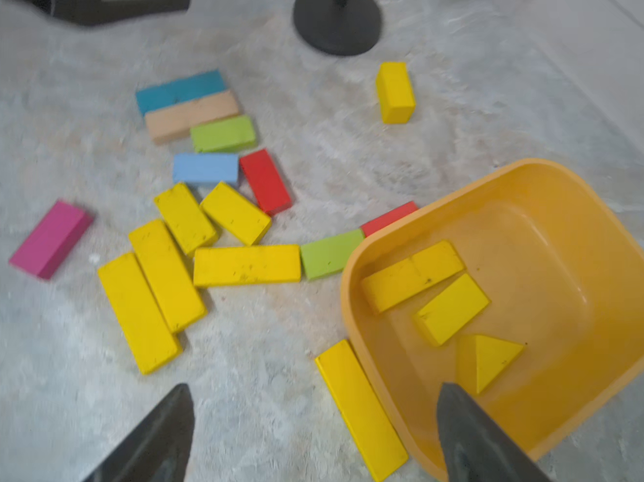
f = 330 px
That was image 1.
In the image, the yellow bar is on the left.
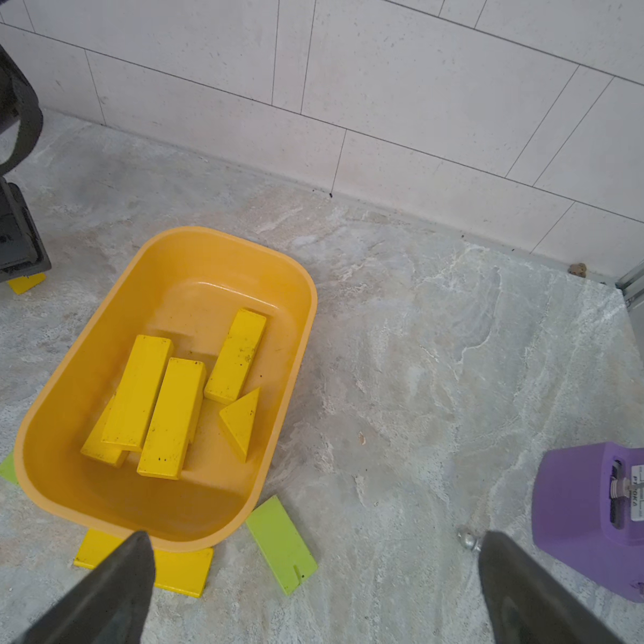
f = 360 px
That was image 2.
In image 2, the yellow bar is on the left.
